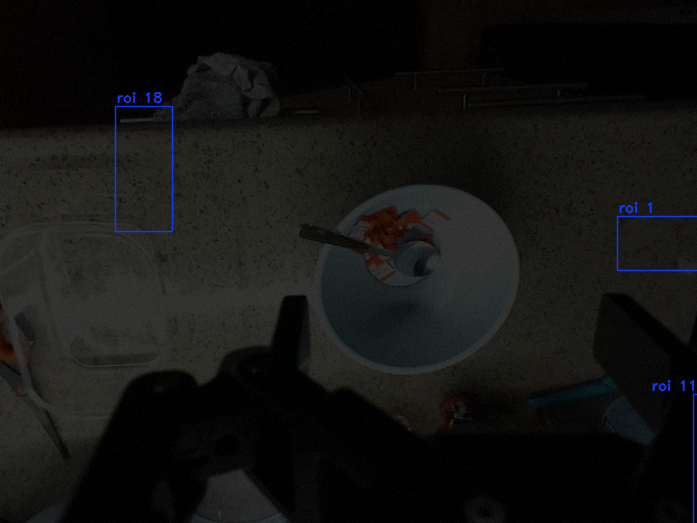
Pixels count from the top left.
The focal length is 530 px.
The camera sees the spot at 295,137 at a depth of 48 centimetres.
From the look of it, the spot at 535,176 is 52 centimetres from the camera.
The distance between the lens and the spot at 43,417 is 56 centimetres.
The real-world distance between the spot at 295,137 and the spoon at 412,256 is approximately 16 centimetres.
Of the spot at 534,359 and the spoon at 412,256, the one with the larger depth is the spot at 534,359.
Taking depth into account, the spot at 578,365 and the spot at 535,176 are 24 centimetres apart.
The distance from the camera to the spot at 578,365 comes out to 62 centimetres.
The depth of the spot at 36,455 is 59 centimetres.
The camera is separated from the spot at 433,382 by 61 centimetres.
